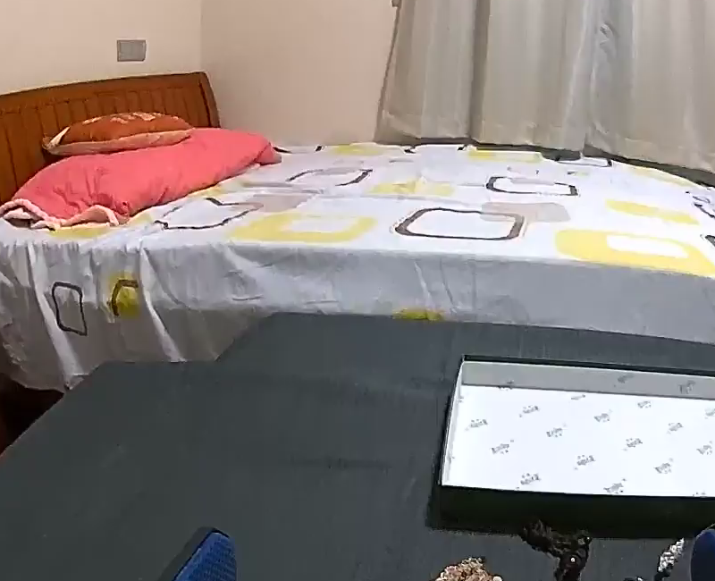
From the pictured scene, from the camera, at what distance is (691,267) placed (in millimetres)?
704

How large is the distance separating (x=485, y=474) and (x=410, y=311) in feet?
1.30

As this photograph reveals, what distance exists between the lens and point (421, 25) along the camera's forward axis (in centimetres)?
194.5

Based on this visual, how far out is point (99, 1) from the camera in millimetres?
1674

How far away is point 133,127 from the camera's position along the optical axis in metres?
1.45

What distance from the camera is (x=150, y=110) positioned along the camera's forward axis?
6.535 feet

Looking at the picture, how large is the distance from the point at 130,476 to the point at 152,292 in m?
0.54

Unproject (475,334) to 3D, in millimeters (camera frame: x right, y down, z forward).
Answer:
(155, 58, 717)

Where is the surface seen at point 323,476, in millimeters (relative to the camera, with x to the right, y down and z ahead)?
(-31, 153, 442)

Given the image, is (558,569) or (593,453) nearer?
(558,569)

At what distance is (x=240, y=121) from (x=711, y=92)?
1.93 metres

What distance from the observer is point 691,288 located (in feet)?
2.21

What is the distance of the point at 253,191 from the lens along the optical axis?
1.37 metres

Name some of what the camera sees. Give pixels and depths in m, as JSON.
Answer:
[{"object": "dark table", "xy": [286, 445], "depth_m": 0.484}]

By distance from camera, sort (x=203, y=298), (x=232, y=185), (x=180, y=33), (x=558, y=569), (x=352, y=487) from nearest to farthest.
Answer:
(x=558, y=569)
(x=352, y=487)
(x=203, y=298)
(x=232, y=185)
(x=180, y=33)

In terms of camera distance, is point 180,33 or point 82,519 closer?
point 82,519

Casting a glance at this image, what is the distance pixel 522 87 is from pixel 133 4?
1.54 metres

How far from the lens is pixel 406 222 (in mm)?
993
